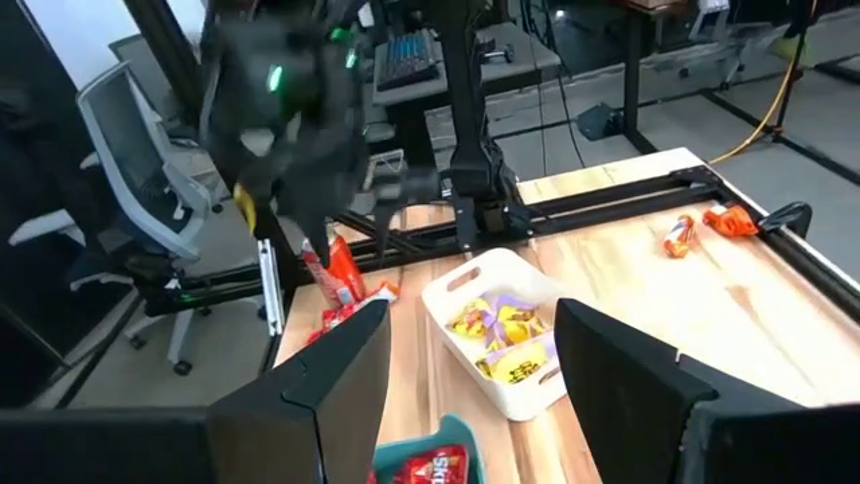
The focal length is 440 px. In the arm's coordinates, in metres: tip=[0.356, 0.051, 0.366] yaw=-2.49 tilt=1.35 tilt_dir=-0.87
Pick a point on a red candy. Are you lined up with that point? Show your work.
Red candy: at (432, 464)
Going straight down, the gripper lands: below the picture
Error right in the picture ≈ -0.090 m
Error up in the picture ≈ 0.152 m
Picture right, in the arm's axes = (cos(yaw), sin(yaw)) = (cos(-2.49), sin(-2.49)) = (-0.795, -0.606)
Picture up, in the arm's axes = (-sin(yaw), cos(yaw)) = (0.606, -0.795)
Move = error right × picture right + error up × picture up = -0.090 × (-0.795, -0.606) + 0.152 × (0.606, -0.795) = (0.164, -0.066) m
Goal = tip + move = (0.356, 0.051) + (0.164, -0.066) = (0.520, -0.015) m
Length of the move = √(0.164² + (-0.066)²) = 0.177 m
Lined up (within 0.02 m)? 0.177 ≥ 0.02, so no
